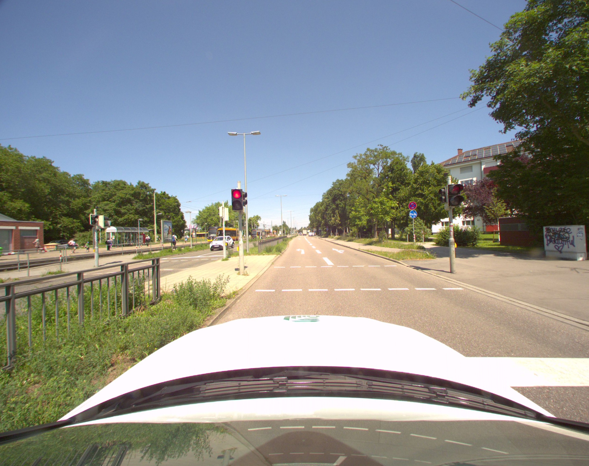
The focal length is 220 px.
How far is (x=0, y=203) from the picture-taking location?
135ft

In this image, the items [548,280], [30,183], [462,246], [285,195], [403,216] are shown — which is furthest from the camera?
[30,183]

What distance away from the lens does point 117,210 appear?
5320cm

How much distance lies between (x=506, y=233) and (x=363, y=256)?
1352 centimetres

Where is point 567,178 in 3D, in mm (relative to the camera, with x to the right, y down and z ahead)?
(12600, -2476, 10331)

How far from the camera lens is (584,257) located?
29.0ft

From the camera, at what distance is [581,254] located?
28.9ft

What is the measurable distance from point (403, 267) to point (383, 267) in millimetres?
901

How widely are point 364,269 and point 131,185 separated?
67.1m

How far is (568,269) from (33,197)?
252 ft

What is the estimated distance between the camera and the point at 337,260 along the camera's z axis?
1186 cm

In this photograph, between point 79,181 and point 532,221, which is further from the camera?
point 79,181

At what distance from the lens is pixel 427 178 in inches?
1116

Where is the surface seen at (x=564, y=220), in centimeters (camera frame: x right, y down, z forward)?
(1262, -55, 1045)

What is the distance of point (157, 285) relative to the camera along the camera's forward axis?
4.51 m

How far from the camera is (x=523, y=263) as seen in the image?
27.6 ft

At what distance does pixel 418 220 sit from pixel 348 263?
19.9 metres

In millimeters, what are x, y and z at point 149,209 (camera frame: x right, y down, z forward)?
(-37147, -5367, 54783)

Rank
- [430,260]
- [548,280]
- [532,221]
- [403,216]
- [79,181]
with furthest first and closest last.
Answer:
1. [79,181]
2. [403,216]
3. [532,221]
4. [430,260]
5. [548,280]

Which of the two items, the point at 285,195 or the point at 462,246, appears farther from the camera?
the point at 285,195

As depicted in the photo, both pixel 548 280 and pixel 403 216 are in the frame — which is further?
pixel 403 216

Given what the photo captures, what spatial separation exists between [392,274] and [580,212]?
9.36 metres

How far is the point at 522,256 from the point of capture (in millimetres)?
10412
